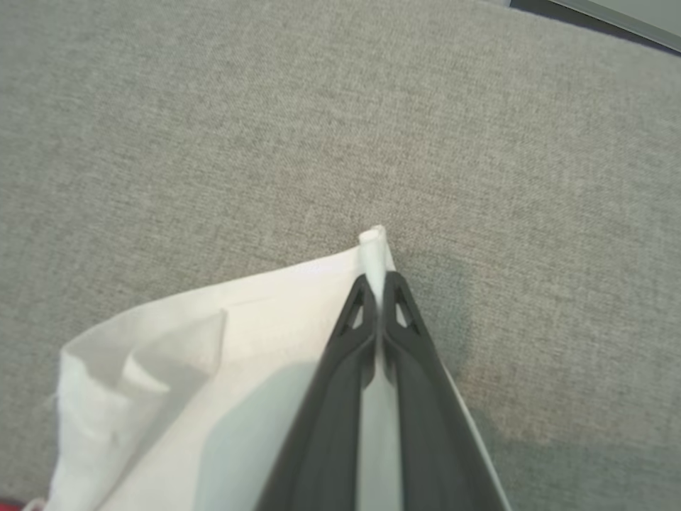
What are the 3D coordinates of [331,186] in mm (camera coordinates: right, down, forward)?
(-3, -23, 117)

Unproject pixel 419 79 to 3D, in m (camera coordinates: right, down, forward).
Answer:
(0.028, -0.063, 0.123)

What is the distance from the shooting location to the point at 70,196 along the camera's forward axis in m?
0.123

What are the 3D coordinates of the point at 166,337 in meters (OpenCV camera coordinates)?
(-0.053, 0.025, 0.111)

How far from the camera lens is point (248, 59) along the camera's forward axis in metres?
0.129

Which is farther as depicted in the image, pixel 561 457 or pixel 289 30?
pixel 289 30

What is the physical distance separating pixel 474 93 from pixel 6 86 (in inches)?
6.88

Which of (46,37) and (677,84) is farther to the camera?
(46,37)

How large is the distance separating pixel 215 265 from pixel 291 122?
0.055 meters

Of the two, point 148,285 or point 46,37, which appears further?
point 46,37

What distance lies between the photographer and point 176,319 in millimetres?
112

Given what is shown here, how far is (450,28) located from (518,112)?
0.042 meters

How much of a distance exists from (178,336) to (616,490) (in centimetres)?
13.9

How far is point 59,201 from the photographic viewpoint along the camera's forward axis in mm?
123

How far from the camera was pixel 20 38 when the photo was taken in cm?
13.8

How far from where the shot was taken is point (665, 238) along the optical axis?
10.5 centimetres

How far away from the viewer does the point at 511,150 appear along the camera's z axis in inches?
4.53

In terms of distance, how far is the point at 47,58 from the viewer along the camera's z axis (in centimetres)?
13.5

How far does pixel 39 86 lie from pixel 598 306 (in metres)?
0.211

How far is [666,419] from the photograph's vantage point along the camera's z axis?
0.097m

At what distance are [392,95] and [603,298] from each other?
97 mm
